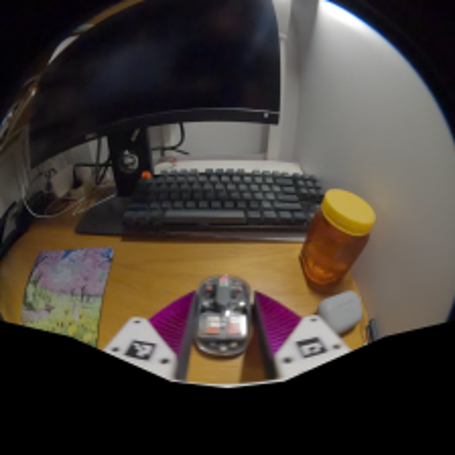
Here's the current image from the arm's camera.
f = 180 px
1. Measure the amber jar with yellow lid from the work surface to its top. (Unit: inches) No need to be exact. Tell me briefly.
Its top is 5 inches up.
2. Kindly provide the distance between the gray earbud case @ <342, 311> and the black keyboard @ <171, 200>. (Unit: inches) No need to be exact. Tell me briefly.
I'd say 11 inches.
